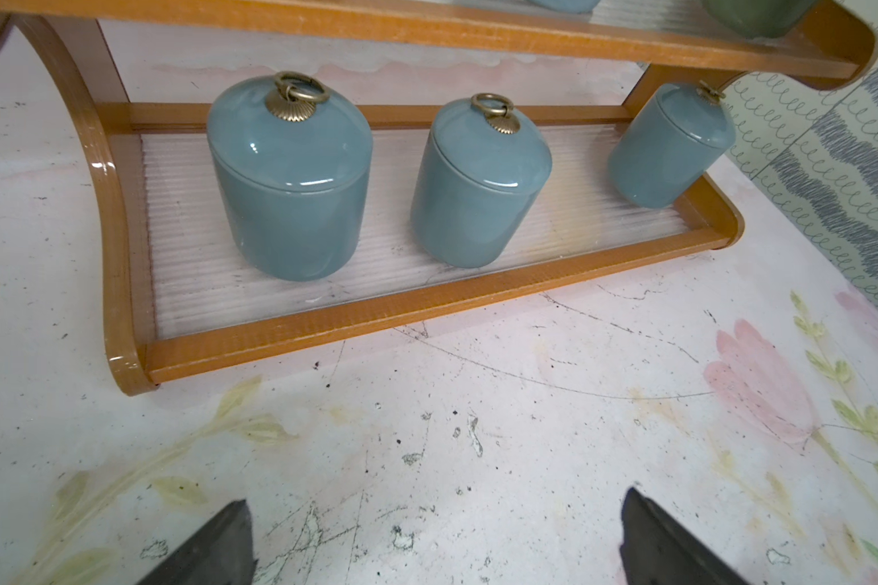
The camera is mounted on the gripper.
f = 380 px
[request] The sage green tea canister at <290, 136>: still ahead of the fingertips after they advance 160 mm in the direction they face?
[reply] no
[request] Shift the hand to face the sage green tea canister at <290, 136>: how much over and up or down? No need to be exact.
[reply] 67 mm to the left, 74 mm up
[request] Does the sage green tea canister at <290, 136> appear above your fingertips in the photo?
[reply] yes
